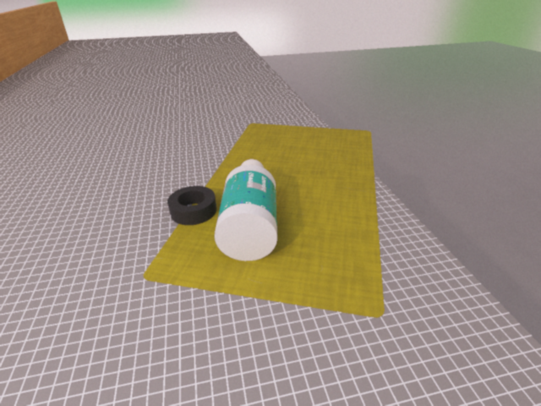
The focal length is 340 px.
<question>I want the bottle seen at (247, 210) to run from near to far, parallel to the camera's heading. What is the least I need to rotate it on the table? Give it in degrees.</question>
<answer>1 deg</answer>
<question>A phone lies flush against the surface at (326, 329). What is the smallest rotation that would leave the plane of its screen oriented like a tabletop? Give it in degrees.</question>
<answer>0 deg</answer>
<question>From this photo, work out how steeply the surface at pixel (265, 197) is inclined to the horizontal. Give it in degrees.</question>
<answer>39 deg</answer>
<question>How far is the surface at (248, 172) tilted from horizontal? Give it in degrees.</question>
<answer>1 deg</answer>
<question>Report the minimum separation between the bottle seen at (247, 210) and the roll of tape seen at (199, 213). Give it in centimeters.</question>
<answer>1.4 cm</answer>
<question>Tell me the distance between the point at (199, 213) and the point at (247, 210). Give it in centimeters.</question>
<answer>9.2 cm</answer>
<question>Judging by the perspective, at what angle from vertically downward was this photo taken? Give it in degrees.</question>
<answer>55 deg</answer>
